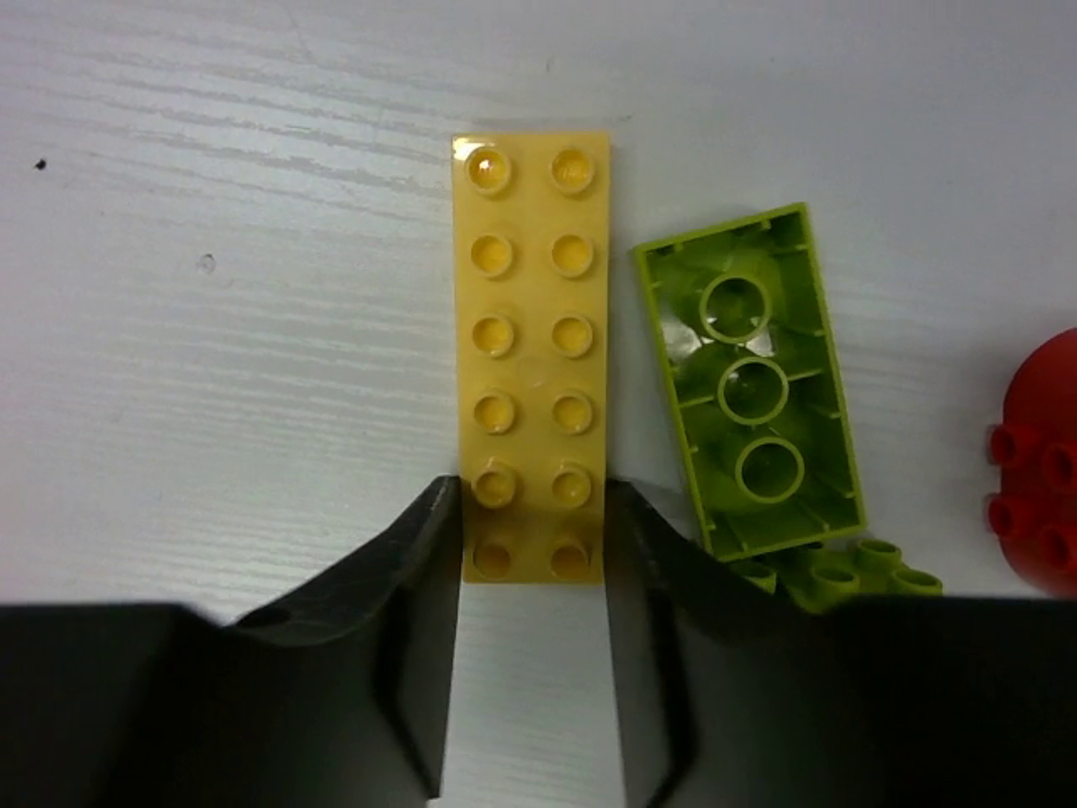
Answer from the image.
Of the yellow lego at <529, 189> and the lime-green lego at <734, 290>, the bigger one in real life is the yellow lego.
